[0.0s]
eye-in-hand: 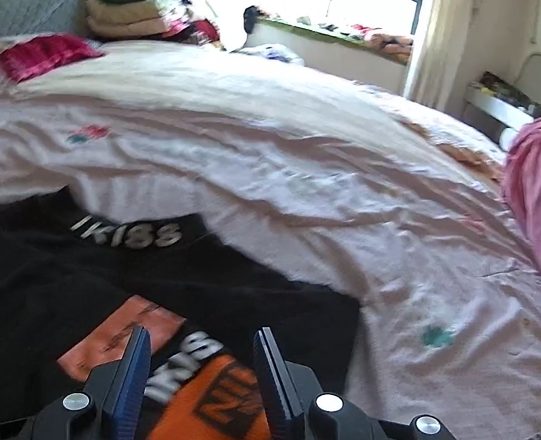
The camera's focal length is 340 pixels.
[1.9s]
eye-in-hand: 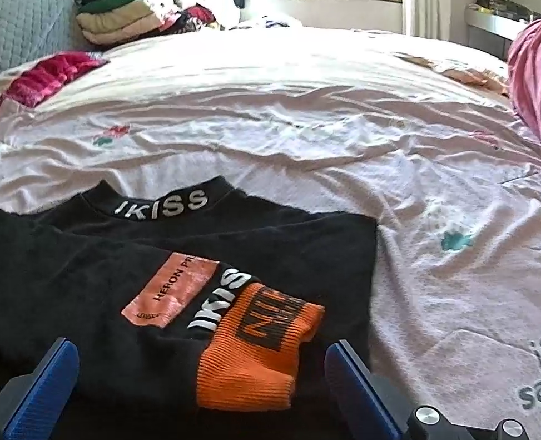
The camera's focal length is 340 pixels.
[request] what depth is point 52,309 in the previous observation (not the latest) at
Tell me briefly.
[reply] Around 173 millimeters.
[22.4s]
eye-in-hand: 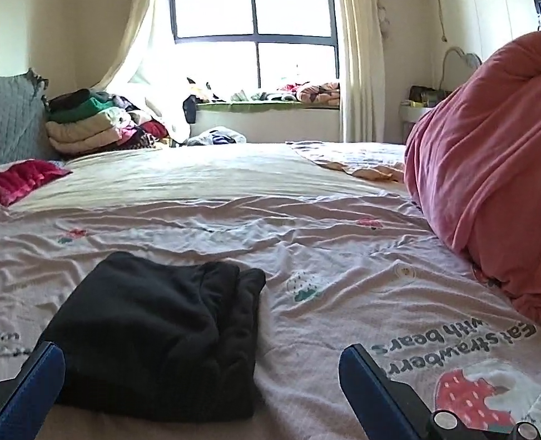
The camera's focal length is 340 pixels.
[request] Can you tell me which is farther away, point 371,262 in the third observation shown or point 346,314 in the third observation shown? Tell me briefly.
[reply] point 371,262 in the third observation shown
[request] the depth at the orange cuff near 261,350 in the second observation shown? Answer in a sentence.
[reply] I'd estimate 183 millimeters.
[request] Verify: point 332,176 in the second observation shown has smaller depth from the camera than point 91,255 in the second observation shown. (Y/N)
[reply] N.
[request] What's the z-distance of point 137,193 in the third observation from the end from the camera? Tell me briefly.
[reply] 333 millimeters from the camera.
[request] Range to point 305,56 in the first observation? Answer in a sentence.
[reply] I'd estimate 2504 millimeters.
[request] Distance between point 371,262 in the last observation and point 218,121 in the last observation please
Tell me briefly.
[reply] ~2593 millimeters
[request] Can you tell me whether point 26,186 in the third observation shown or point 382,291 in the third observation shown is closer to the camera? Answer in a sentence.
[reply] The closer one is point 382,291 in the third observation shown.
